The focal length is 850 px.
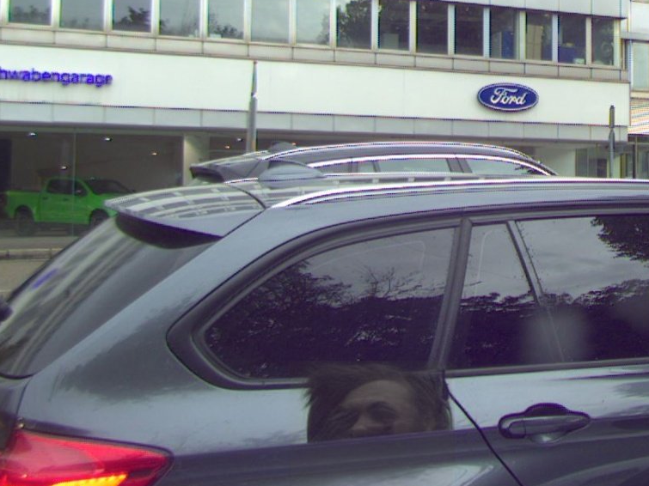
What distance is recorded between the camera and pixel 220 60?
80.6ft

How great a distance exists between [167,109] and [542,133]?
1158cm

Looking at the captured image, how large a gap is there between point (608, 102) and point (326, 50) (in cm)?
847

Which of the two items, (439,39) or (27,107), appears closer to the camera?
(27,107)

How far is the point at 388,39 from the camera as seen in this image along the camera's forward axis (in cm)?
2803

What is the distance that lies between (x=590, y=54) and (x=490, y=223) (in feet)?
89.0

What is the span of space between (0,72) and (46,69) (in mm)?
1090

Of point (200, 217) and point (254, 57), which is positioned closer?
point (200, 217)

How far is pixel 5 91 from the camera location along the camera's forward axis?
77.7 ft

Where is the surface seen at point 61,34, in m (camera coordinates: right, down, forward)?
(-6.85, -5.38, 23.81)

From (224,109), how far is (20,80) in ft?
16.9

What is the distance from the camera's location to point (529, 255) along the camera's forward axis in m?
3.18

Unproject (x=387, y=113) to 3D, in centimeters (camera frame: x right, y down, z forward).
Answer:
(194, -376, 2563)

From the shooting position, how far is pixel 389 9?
26.9 metres

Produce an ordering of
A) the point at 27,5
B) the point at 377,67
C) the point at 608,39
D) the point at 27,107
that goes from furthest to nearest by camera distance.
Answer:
1. the point at 27,5
2. the point at 608,39
3. the point at 377,67
4. the point at 27,107

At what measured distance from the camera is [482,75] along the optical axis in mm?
26135

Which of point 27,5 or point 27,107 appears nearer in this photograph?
point 27,107

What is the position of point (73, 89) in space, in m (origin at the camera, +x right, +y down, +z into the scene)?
(-6.52, -3.99, 23.93)

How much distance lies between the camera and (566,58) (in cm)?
2670

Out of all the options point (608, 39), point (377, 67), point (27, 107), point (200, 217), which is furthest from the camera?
point (608, 39)

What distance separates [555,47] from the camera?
27160 mm

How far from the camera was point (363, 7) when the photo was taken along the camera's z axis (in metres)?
27.5

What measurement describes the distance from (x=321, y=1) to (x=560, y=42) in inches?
316
